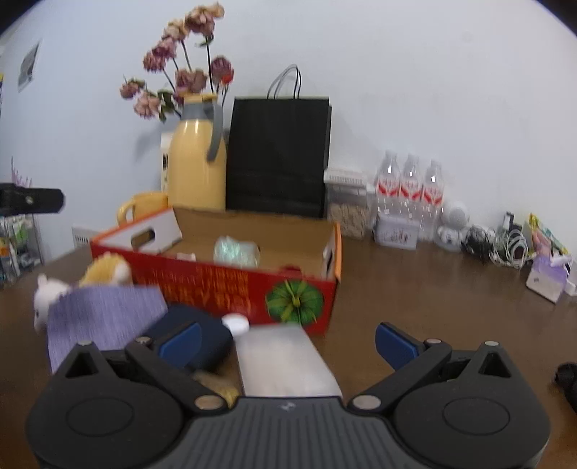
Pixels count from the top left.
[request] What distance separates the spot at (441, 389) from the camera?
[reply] The spot at (441, 389) sits 6 centimetres from the camera.
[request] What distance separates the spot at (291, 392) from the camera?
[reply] The spot at (291, 392) sits 16 centimetres from the camera.
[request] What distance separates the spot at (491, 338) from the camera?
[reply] The spot at (491, 338) sits 28 centimetres from the camera.
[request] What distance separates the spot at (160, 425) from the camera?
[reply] The spot at (160, 425) sits 4 centimetres from the camera.
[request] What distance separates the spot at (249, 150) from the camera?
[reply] The spot at (249, 150) sits 63 centimetres from the camera.
